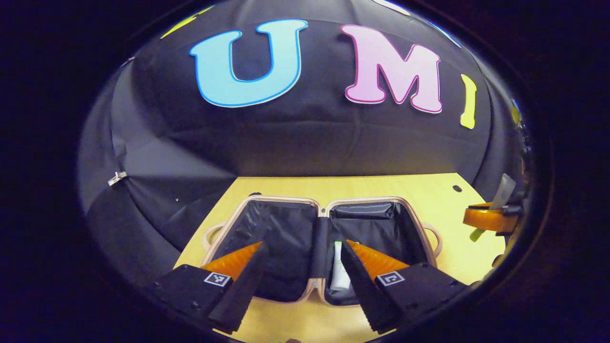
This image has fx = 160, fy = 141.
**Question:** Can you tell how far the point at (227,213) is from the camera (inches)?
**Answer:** 17.9

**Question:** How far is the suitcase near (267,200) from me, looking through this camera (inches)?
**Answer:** 16.5

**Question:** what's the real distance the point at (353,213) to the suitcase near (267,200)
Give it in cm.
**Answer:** 24.3

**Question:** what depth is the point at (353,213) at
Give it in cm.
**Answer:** 38.5

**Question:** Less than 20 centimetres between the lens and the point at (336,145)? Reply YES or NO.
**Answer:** NO

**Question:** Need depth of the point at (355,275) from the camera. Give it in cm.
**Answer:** 9.2

